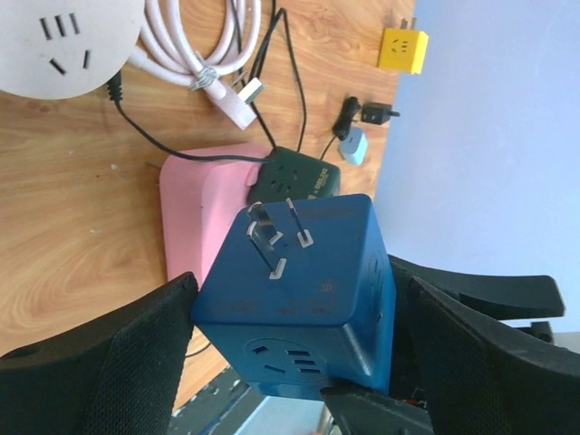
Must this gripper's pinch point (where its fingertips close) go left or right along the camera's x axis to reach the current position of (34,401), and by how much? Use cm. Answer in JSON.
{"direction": "left", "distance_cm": 4.0}

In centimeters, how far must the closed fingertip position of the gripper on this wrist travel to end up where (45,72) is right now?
12.8

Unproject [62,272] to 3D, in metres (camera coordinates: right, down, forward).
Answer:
(-0.127, 0.031, 0.222)

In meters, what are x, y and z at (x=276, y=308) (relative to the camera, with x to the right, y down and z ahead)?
(-0.004, 0.026, 0.113)

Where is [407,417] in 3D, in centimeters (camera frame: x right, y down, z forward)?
(4.1, 6.9, 13.2)

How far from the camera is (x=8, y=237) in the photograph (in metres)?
0.190

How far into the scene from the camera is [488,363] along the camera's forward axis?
70mm

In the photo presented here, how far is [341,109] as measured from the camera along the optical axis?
0.533 m

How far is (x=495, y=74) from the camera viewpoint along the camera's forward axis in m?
0.723

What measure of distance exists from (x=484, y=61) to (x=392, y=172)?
273 millimetres

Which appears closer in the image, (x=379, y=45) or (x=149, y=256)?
(x=149, y=256)

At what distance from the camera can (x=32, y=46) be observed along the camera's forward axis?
0.151 m

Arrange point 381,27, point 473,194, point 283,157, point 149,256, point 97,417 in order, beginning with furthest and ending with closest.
1. point 473,194
2. point 381,27
3. point 283,157
4. point 149,256
5. point 97,417

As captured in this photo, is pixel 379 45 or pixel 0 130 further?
pixel 379 45

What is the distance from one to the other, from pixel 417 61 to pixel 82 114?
54.0 centimetres

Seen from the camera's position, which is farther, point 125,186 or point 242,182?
point 242,182

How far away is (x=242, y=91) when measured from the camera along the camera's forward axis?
274 mm

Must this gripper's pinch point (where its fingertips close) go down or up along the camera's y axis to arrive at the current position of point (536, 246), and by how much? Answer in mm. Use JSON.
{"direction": "down", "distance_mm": 38}

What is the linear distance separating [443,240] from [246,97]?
2.236 feet

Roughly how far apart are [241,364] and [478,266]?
2.627ft

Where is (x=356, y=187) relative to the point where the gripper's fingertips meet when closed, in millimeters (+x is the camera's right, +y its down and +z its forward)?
(115, -74, 546)

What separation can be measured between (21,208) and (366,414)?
0.183 meters

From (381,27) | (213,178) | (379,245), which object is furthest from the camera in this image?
(381,27)

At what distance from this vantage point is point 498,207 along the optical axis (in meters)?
0.770

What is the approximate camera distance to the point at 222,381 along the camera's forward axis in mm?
430

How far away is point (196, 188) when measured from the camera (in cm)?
23.3

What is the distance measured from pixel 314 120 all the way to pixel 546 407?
43.6 centimetres
